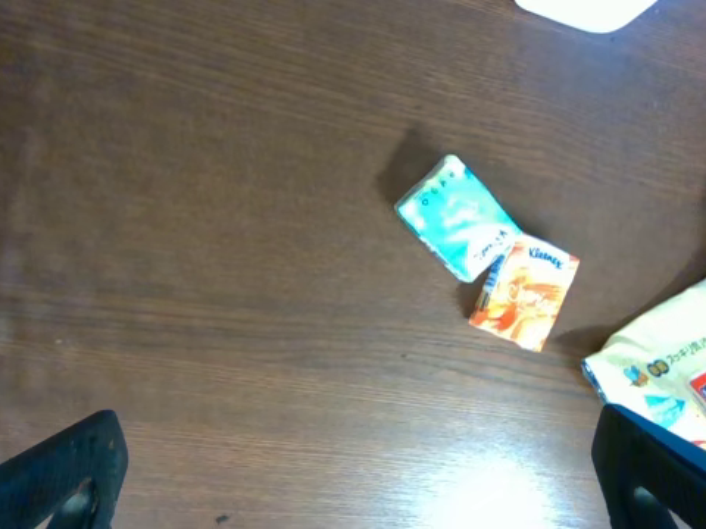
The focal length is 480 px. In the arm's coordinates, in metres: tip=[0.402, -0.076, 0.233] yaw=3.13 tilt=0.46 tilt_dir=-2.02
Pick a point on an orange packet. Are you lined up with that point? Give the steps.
Orange packet: at (530, 279)
Spot straight below the gripper: (290, 299)
Offset right in the picture ≈ 0.170 m
Offset up in the picture ≈ 0.014 m
Picture right, in the arm's axes = (cos(yaw), sin(yaw)) = (cos(3.13), sin(3.13)) = (-1.000, 0.012)
Picture up, in the arm's axes = (-sin(yaw), cos(yaw)) = (-0.012, -1.000)
Move = offset right × picture right + offset up × picture up = 0.170 × (-1.000, 0.012) + 0.014 × (-0.012, -1.000) = (-0.170, -0.012) m
Goal = tip + move = (0.402, -0.076) + (-0.170, -0.012) = (0.232, -0.088) m
Length of the move = √((-0.170)² + (-0.012)²) = 0.170 m
Lined up (within 0.02 m)? 0.170 ≥ 0.02, so no
